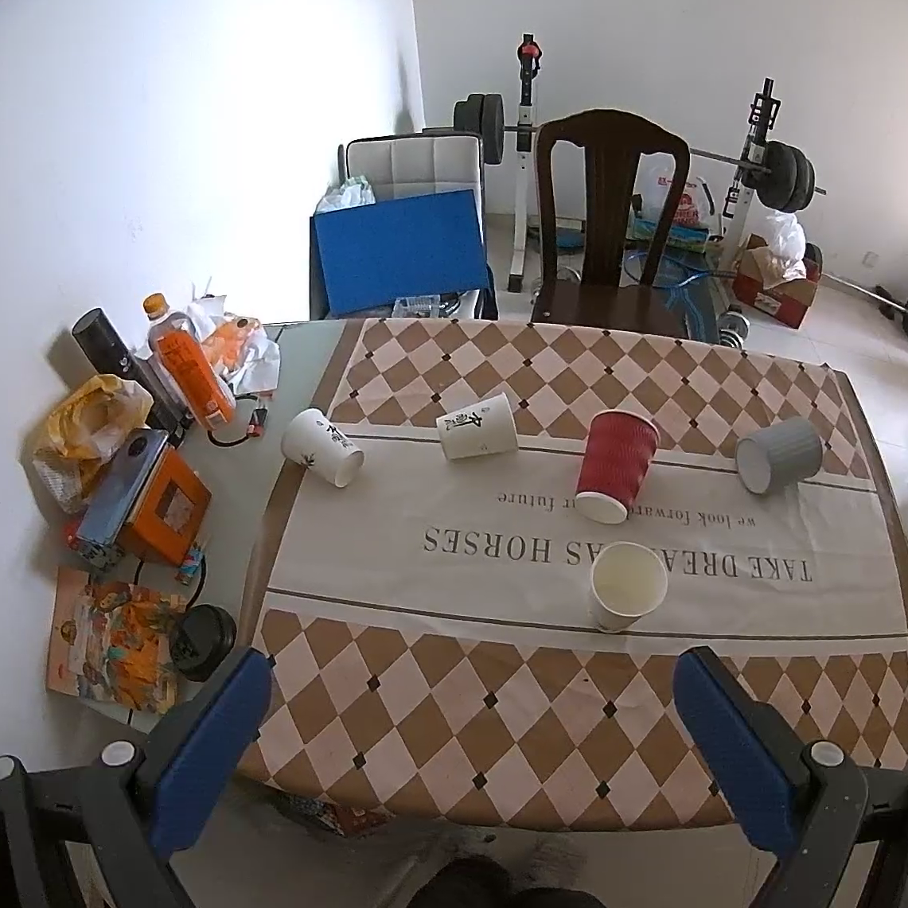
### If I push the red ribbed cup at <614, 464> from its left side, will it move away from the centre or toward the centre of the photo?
away from the centre

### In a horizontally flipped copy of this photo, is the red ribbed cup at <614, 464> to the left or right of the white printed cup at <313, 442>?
left

